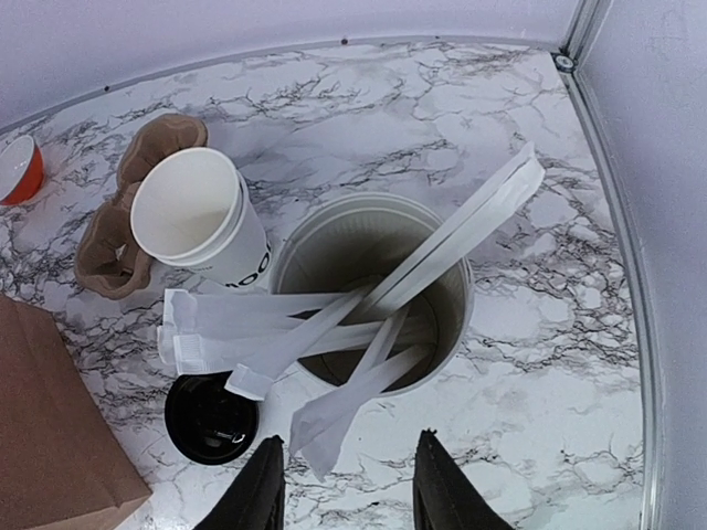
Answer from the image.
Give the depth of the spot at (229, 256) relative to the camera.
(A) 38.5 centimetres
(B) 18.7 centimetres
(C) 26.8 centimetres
C
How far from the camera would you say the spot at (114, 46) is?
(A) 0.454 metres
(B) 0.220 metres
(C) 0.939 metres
A
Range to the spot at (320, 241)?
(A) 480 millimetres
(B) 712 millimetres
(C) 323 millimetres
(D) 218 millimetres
D
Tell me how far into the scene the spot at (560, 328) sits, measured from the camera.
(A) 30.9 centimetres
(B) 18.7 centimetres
A
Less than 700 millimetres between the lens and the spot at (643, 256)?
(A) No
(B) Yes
B
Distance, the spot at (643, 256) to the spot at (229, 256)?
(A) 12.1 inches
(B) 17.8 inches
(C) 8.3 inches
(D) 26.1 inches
B
